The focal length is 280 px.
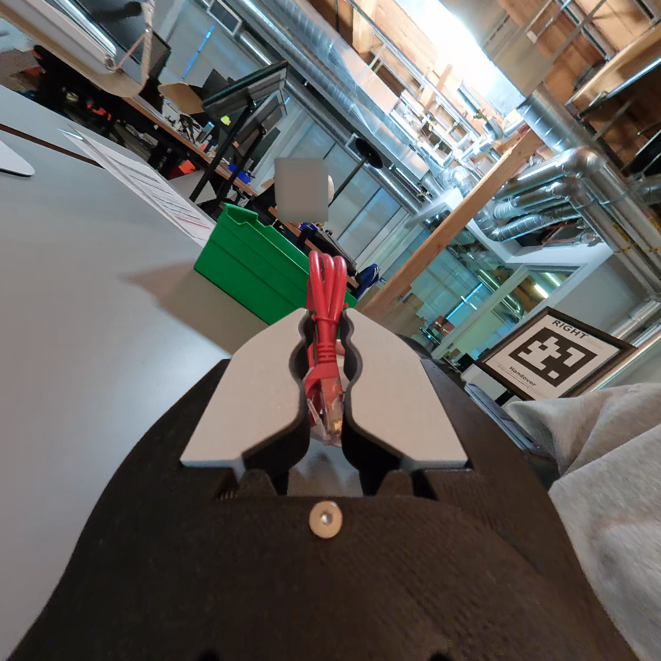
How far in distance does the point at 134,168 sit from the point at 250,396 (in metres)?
0.73

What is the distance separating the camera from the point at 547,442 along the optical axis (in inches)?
14.50

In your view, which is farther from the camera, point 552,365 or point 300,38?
point 300,38

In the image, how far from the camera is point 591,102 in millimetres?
2190

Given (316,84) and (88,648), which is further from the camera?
(316,84)

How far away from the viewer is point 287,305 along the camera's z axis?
41.6 centimetres

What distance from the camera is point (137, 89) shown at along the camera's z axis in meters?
0.31

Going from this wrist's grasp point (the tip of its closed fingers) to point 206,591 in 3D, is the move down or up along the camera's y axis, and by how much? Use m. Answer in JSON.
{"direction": "down", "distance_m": 0.049}

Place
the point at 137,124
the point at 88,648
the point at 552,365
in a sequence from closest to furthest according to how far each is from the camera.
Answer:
the point at 88,648 → the point at 552,365 → the point at 137,124

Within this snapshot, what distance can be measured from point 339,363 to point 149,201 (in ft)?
1.65

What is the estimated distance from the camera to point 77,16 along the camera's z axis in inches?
9.00

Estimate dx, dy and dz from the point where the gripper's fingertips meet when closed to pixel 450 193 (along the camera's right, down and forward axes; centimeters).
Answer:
(177.5, -202.5, 396.8)

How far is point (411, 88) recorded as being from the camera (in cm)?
413.5

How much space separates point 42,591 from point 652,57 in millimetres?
3293

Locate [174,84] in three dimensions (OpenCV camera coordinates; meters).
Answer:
(-1.123, -1.769, 1.995)

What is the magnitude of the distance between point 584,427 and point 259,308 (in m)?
0.46

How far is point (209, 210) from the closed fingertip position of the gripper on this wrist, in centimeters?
396.4

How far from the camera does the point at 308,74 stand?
4695 mm

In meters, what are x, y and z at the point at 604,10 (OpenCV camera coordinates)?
(2.033, -2.381, 2.061)

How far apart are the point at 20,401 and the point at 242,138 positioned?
1507 millimetres

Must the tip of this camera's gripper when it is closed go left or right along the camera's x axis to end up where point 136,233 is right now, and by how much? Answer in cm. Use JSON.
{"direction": "left", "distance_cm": 25.0}

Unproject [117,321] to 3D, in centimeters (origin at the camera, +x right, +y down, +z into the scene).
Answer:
(-16.7, -0.7, 21.8)

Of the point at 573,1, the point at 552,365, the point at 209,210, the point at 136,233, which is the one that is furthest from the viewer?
the point at 209,210

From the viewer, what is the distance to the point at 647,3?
1847 mm

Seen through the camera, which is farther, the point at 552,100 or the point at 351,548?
the point at 552,100

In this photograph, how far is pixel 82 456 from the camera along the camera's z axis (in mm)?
134

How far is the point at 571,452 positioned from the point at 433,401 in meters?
0.40
